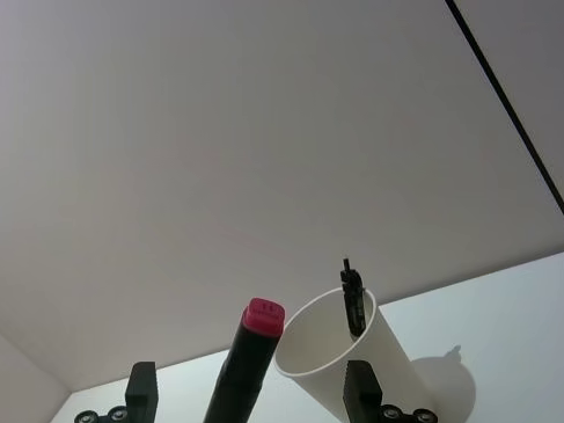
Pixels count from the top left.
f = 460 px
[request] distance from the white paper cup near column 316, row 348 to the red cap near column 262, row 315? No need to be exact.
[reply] 24 cm
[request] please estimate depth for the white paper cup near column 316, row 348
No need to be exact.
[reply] 37 cm
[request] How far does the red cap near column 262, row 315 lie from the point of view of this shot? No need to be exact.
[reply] 14 cm
